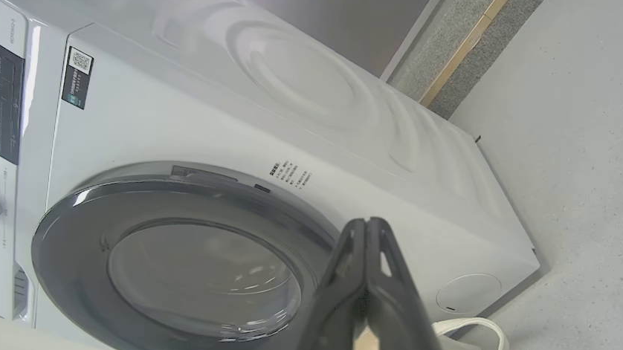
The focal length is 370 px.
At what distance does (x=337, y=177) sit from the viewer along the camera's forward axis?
470mm

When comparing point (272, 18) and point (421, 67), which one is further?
point (421, 67)

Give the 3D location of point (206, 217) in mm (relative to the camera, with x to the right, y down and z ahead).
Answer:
(-133, 54, 496)

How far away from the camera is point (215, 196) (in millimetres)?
460

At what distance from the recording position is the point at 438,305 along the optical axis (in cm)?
60.8

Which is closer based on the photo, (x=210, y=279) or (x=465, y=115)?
(x=210, y=279)

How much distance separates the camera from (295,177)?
0.47 meters

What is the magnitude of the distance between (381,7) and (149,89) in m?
1.00

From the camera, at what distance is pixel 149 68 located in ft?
1.40

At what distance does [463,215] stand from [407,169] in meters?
0.11

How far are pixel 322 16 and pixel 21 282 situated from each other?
1.05 m

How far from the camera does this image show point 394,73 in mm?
1247

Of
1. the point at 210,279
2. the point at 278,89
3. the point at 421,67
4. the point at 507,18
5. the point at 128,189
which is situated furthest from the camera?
the point at 421,67

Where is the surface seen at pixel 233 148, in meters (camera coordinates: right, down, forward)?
(-0.092, -0.031, 0.459)

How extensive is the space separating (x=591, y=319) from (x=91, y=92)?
27.63 inches

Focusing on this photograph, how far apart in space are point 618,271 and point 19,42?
2.626 ft

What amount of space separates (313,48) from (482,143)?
0.48 metres

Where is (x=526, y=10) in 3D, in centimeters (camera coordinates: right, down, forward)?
(56.7, -43.9, 89.4)

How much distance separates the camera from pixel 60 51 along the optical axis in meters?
0.43

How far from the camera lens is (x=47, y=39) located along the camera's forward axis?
0.42 m

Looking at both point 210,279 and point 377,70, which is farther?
point 377,70

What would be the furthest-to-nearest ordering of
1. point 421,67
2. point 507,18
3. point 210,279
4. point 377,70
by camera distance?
point 377,70
point 421,67
point 507,18
point 210,279

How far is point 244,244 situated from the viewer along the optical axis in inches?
22.94
